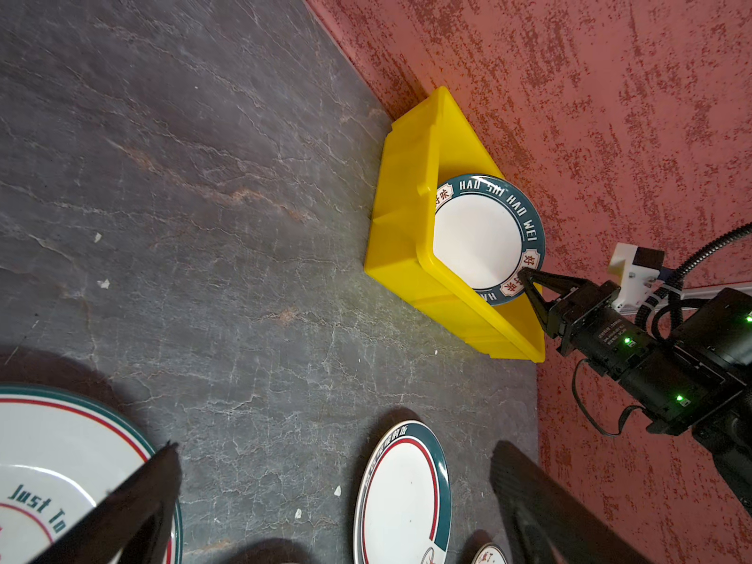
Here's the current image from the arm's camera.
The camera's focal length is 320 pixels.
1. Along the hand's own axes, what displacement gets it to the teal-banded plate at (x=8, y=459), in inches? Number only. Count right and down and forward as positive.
(-6.7, +2.5, +1.7)
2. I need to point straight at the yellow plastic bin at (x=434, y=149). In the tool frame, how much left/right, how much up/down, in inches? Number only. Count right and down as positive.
(+4.4, -1.9)
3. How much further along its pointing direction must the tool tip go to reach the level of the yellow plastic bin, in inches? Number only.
12.6
